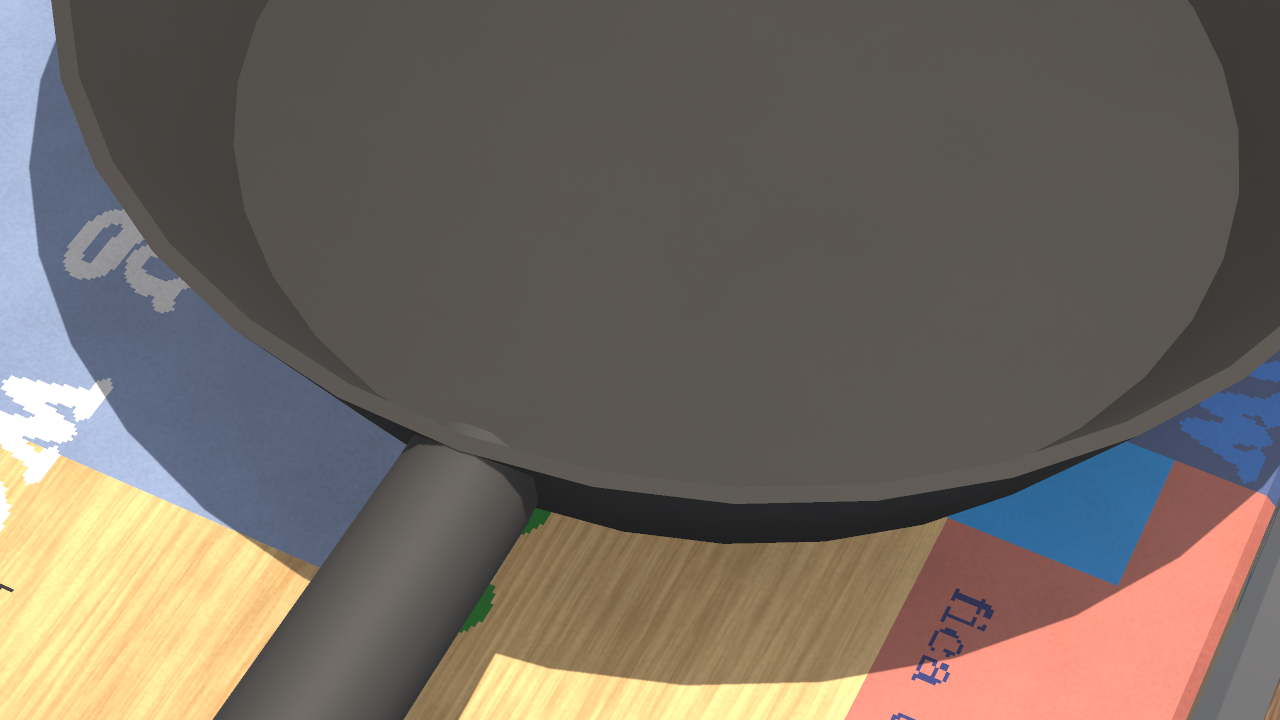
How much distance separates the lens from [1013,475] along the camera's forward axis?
15.71 inches

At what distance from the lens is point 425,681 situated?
382 millimetres

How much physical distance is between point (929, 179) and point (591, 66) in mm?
68

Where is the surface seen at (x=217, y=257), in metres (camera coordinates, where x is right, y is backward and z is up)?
(-0.070, -0.446, 0.017)

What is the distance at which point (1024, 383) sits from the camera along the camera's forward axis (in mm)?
462

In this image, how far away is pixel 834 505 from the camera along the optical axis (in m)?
0.400

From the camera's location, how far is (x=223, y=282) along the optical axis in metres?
0.431

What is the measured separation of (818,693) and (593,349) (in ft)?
0.247

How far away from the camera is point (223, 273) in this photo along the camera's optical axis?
0.440 metres

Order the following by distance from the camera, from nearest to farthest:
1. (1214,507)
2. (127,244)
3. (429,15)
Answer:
1. (1214,507)
2. (127,244)
3. (429,15)

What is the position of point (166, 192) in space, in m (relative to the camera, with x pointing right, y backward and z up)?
(-0.079, -0.449, 0.028)

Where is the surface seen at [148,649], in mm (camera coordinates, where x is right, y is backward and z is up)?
(-78, -430, -46)

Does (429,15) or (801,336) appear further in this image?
(429,15)

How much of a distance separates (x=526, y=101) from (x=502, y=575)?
0.103m

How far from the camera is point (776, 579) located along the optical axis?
44.1 centimetres

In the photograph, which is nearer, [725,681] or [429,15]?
[725,681]

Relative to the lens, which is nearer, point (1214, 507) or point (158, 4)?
point (1214, 507)

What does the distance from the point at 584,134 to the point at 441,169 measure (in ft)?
0.090

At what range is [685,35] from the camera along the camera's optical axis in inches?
20.18

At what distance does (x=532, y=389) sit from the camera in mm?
459

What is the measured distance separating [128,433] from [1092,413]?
16.3 cm

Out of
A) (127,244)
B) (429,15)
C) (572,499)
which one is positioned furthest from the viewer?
(429,15)

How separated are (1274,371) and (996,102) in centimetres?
7.4
